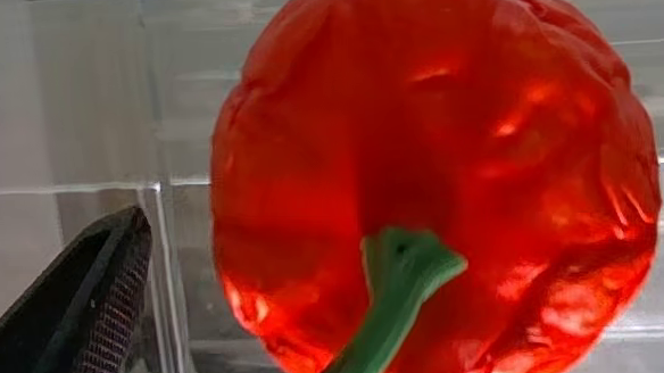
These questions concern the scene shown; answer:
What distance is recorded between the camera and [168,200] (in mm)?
219

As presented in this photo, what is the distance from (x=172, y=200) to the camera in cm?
21.9

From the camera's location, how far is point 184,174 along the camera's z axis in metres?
0.218

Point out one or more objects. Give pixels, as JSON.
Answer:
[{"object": "orange-red pepper", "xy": [433, 173]}]

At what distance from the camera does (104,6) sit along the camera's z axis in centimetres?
20.7

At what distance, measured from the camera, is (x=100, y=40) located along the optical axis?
8.25 inches

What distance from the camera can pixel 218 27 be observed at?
208 mm

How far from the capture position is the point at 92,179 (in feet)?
0.716
